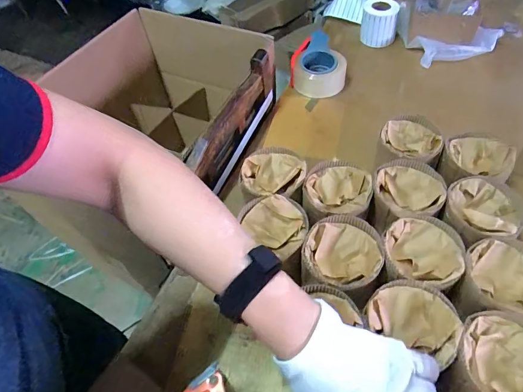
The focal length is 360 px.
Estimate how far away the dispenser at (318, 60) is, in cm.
80.9
